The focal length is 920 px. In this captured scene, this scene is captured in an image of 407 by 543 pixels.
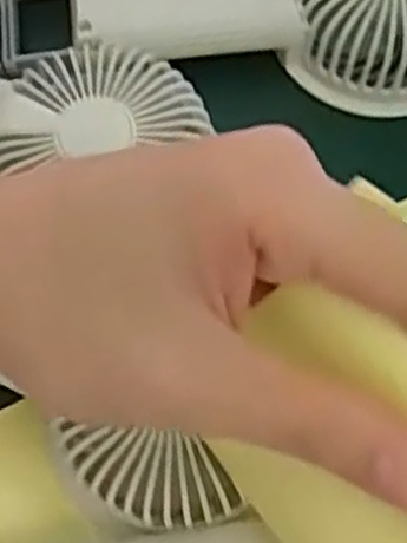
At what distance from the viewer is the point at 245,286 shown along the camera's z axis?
19.6cm

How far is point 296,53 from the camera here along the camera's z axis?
35.4 centimetres

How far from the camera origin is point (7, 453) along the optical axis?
324mm

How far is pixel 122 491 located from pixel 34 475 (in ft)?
0.155

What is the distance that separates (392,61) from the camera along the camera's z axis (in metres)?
0.341

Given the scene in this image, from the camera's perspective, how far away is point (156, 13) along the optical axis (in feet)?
1.141

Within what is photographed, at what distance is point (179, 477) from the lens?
288 millimetres

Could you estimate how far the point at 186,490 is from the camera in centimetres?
29.0

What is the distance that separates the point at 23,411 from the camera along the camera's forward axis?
12.81 inches

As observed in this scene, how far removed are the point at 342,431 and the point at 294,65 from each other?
20.1 cm

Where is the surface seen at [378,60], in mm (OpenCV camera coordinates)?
(65, -78, 341)

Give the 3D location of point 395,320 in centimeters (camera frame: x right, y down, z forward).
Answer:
(3.9, 1.0, 18.9)

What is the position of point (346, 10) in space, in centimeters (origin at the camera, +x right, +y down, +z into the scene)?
(5.3, -9.7, 33.9)

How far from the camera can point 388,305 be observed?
187 millimetres
